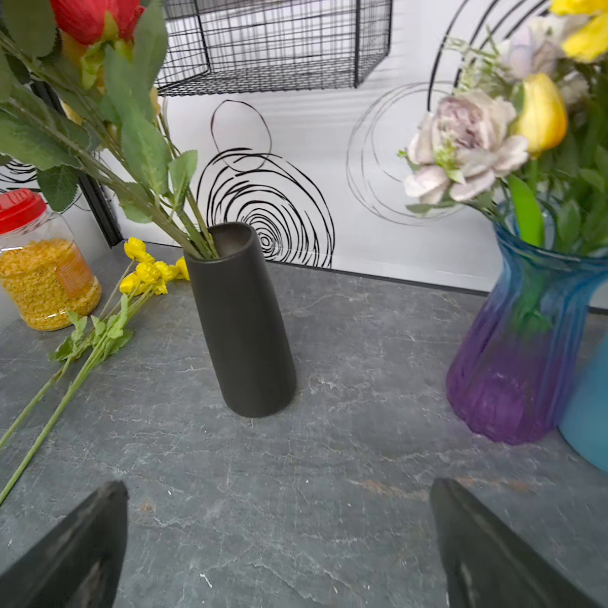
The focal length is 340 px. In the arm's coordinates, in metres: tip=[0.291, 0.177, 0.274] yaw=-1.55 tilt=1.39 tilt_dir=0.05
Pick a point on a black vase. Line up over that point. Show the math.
Black vase: at (240, 327)
Going straight down, the gripper lands: below the picture
Gap right in the picture ~ -0.056 m
Gap up in the picture ~ 0.209 m
Picture right, in the arm's axes = (cos(yaw), sin(yaw)) = (cos(-1.55), sin(-1.55)) = (0.021, -1.000)
Picture up, in the arm's axes = (-sin(yaw), cos(yaw)) = (1.000, 0.021)
Move = gap right * picture right + gap up * picture up = -0.056 * (0.021, -1.000) + 0.209 * (1.000, 0.021) = (0.208, 0.060) m
Target = tip + move = (0.291, 0.177) + (0.208, 0.060) = (0.499, 0.237) m
Length of the move = sqrt(0.208**2 + 0.060**2) = 0.216 m
Lined up already (within 0.02 m)? 0.216 >= 0.02, so no
